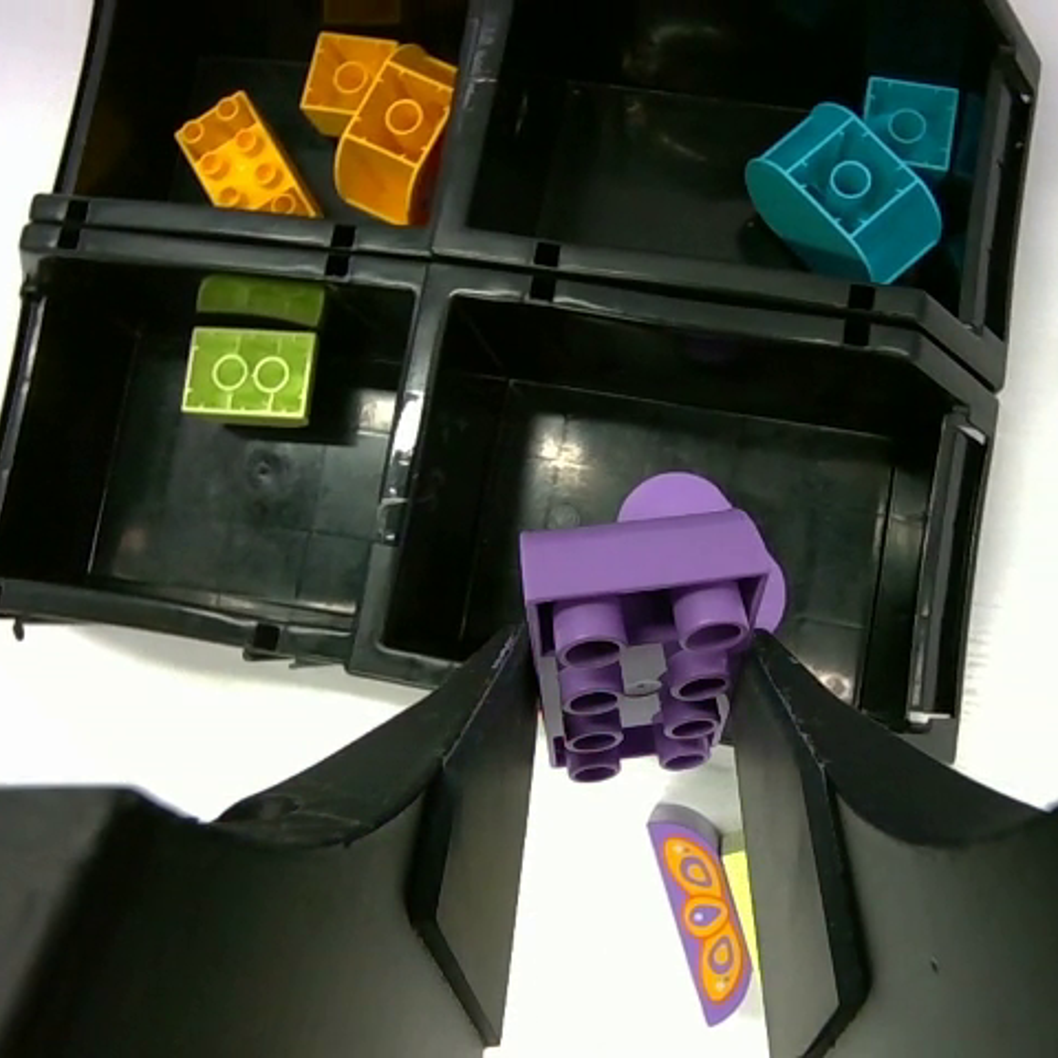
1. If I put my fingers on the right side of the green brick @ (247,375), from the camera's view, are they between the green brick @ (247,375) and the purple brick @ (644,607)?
Yes.
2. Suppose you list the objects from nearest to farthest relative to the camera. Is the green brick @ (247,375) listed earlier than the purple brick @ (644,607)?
No.
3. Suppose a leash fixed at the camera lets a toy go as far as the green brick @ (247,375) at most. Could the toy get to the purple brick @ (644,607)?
Yes.
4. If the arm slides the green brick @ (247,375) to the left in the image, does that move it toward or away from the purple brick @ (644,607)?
Away from.
